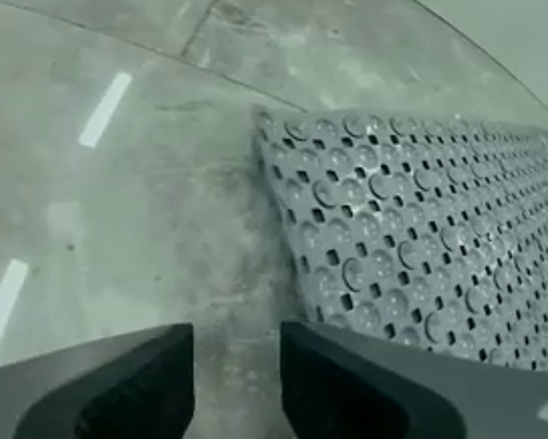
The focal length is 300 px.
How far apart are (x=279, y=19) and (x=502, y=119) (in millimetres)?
432

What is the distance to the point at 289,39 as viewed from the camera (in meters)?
0.28

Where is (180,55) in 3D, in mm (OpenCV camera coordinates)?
(-75, -133, 216)

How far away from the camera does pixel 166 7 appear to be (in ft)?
0.76

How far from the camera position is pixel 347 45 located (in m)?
0.32

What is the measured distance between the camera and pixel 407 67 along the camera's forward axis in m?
0.37

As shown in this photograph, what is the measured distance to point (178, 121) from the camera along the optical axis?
195mm

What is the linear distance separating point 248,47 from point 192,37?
5.3cm

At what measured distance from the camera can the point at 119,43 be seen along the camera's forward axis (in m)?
0.20

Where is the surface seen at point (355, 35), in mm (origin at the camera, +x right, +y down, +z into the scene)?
(110, -232, 342)

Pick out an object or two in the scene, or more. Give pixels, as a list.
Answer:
- mat (444, 246)

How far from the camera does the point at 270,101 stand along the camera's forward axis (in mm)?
235

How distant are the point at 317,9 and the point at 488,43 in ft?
1.75

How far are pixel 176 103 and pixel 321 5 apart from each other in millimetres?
280

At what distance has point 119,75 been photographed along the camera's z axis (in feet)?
0.62
